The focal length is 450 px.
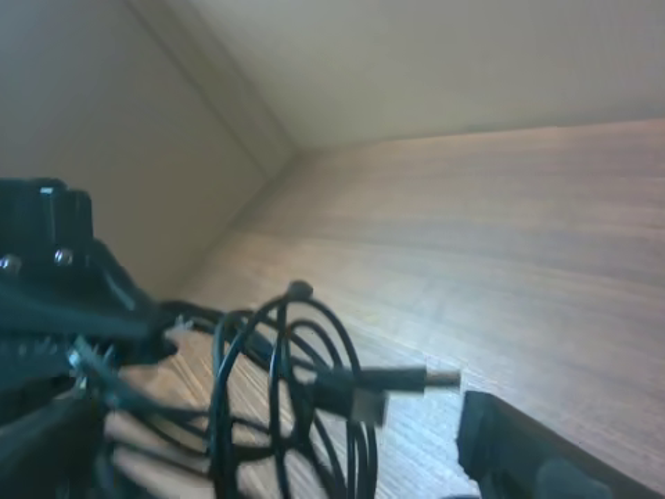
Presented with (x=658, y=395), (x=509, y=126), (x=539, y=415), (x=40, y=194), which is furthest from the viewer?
(x=509, y=126)

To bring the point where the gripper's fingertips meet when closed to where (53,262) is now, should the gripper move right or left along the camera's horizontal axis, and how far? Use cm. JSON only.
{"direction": "left", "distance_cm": 9.7}

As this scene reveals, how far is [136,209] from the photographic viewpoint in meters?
0.92

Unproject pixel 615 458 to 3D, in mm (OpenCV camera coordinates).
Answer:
(206, 153, 349)

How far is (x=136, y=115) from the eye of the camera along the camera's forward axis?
2.911ft

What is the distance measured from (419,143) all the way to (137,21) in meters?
0.61

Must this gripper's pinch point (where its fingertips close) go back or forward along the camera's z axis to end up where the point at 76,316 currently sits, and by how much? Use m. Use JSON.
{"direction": "forward", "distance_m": 0.038}

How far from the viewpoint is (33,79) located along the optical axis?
0.77m

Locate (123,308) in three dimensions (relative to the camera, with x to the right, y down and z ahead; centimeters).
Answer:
(-7.0, 2.0, 14.4)

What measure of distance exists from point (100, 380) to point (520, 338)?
0.41 meters

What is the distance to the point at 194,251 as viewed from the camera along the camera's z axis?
100.8cm

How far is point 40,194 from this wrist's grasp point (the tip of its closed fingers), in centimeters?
14.5

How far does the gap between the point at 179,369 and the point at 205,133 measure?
0.52 m

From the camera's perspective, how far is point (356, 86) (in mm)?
827

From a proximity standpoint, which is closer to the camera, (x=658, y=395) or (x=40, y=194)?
(x=40, y=194)

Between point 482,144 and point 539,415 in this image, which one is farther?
point 482,144

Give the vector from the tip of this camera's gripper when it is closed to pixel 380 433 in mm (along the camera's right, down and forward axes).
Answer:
(58, 154, 373)

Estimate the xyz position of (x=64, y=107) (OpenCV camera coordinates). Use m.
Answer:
(-0.514, -0.273, 0.809)

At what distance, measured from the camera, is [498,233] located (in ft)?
1.85

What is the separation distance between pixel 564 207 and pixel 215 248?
2.382ft

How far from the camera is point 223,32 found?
0.92 metres

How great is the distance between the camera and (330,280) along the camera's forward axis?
69.3 centimetres

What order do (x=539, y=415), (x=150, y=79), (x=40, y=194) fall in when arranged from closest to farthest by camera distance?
(x=40, y=194), (x=539, y=415), (x=150, y=79)

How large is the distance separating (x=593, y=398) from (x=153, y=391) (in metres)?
0.66

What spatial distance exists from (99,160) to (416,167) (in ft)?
2.02

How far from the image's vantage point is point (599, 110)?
0.60 metres

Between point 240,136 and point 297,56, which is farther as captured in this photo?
point 240,136
